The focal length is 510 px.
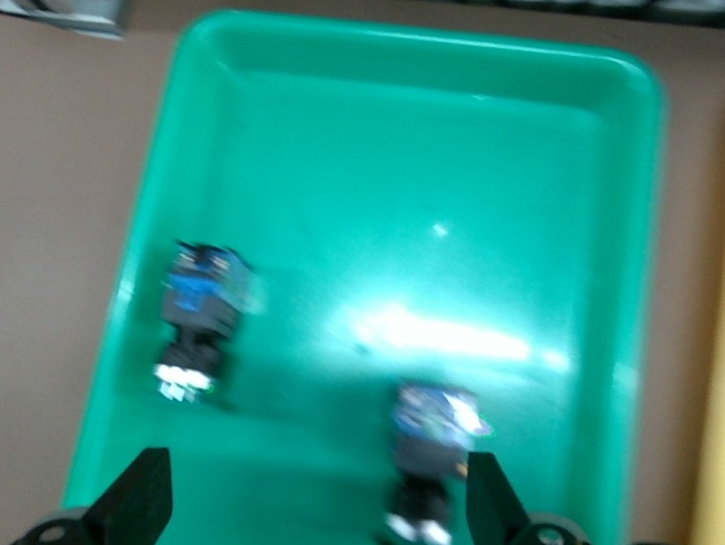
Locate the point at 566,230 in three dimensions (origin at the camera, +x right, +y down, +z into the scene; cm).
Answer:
(10.5, -2.2, 26.2)

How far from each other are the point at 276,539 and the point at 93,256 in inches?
7.11

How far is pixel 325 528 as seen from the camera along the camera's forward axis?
0.805 ft

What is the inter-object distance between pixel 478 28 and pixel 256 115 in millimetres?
134

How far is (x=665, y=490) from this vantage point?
0.236 metres

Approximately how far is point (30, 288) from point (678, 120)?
364mm

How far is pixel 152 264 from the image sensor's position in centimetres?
26.0

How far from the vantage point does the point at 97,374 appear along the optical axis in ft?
0.801

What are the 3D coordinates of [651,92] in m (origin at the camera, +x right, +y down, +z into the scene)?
(0.139, -0.087, 0.244)

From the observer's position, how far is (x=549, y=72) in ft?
0.843

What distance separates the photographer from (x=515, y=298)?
10.15 inches

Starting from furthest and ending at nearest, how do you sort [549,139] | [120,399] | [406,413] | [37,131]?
[37,131] → [549,139] → [120,399] → [406,413]

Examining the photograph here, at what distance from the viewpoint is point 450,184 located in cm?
27.1

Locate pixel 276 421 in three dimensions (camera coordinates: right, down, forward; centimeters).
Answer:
(-4.4, 7.6, 25.7)

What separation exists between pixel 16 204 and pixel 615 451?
341 millimetres

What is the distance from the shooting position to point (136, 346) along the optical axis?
0.255 m

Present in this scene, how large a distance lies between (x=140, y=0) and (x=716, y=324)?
0.368 m

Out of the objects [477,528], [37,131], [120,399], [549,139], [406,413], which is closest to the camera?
[477,528]

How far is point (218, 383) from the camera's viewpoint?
0.861ft

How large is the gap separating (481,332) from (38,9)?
317mm

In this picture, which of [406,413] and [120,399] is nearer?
[406,413]

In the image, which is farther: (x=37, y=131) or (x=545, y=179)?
(x=37, y=131)
